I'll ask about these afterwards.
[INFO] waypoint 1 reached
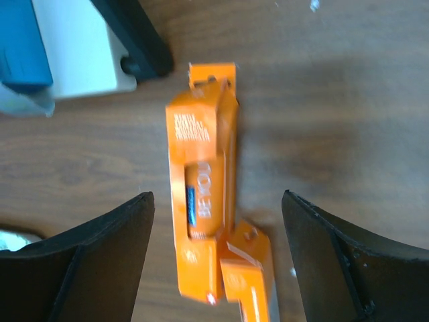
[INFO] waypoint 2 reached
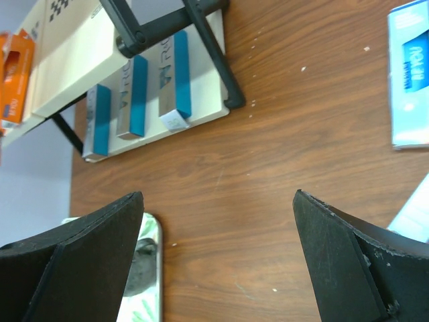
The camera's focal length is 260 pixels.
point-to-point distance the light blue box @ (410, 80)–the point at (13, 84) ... 58 cm.
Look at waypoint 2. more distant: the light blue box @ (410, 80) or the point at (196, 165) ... The point at (196, 165).
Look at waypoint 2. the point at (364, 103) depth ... 34 cm.
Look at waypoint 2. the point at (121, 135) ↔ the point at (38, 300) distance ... 52 cm.
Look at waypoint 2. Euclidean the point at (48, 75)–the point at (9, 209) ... 50 cm.
